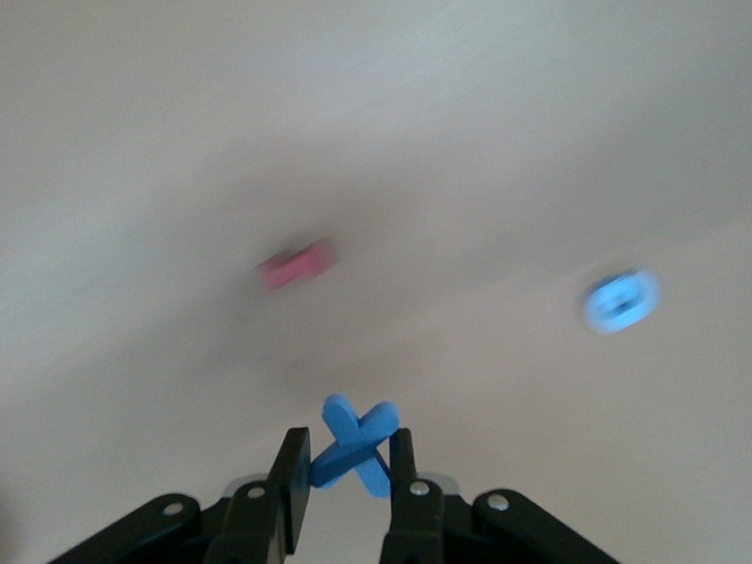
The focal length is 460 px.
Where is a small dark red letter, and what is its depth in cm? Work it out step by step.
Position in the image: (296, 266)
Endpoints: (260, 275), (334, 251)
Apparent size = √((334 − 260)² + (275 − 251)²) = 78 px
True size ≈ 4.3 cm
Depth = focal length × true size / apparent size = 460 × 4.3 / 78 = 25.4 cm
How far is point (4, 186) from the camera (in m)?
0.233
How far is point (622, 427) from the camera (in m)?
0.293
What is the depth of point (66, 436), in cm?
28.1
